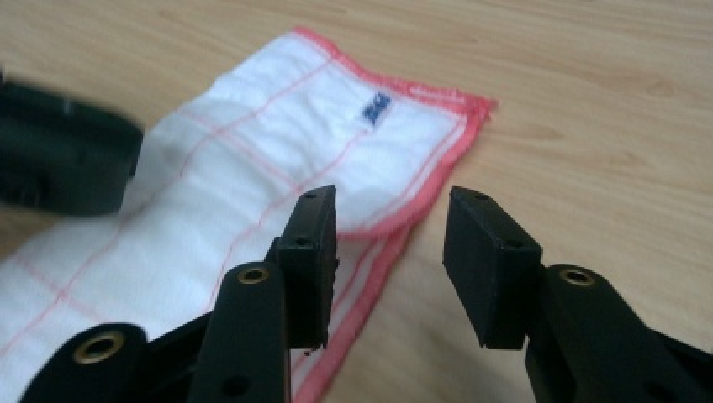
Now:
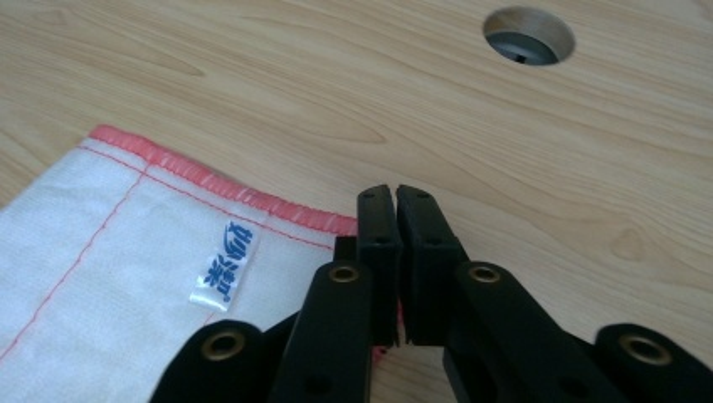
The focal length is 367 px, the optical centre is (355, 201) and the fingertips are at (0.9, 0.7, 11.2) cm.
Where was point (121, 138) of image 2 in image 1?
[318, 39]
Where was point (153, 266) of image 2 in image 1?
[333, 102]
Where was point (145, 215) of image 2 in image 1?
[329, 79]
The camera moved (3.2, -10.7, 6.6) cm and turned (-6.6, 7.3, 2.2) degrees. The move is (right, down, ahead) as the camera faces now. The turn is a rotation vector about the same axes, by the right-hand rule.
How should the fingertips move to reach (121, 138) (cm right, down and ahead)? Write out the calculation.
Match in image 1: (318, 39)
Lens distortion: small
Corrected for the turn = (318, 39) rotated by (6.6, -7.3, -2.2) degrees = (258, -16)
Disparity in y = -16 - 138 = -154 px
Pixels from centre = -16 - 201 = -217 px
Depth = (focal length * move down - pixels from centre * move ahead) / disparity = (367 * (-10.7) - (-217) * 6.6) / (-154) = (-3926.9 - (-1432.2)) / (-154) = -2494.7 / (-154) = 16.2 cm
Right of the camera = (x - centre x) * depth / focal length = (121 - 355) * 16.2 / 367 = -10.3 cm
Down from the camera = (y - centre y) * depth / focal length = (138 - 201) * 16.2 / 367 = -2.8 cm
Offset = (right, down, depth) - fingertips = (-10.3, -2.8, 16.2) - (0.9, 0.7, 11.2) = (-11.2, -3.5, 5.0) cm
Would closing now pinch that exact spot? no
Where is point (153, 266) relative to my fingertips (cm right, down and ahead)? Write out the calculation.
Match in image 1: (333, 102)
Lens distortion: small
Corrected for the turn = (333, 102) rotated by (6.6, -7.3, -2.2) degrees = (279, 55)
Disparity in y = 55 - 266 = -211 px
Pixels from centre = 55 - 201 = -146 px
Depth = (focal length * move down - pixels from centre * move ahead) / disparity = (367 * (-10.7) - (-146) * 6.6) / (-211) = (-3926.9 - (-963.6)) / (-211) = -2963.3 / (-211) = 14.0 cm
Right of the camera = (x - centre x) * depth / focal length = (153 - 355) * 14.0 / 367 = -7.7 cm
Down from the camera = (y - centre y) * depth / focal length = (266 - 201) * 14.0 / 367 = 2.5 cm
Offset = (right, down, depth) - fingertips = (-7.7, 2.5, 14.0) - (0.9, 0.7, 11.2) = (-8.6, 1.8, 2.8) cm
Would closing now pinch that exact spot? no
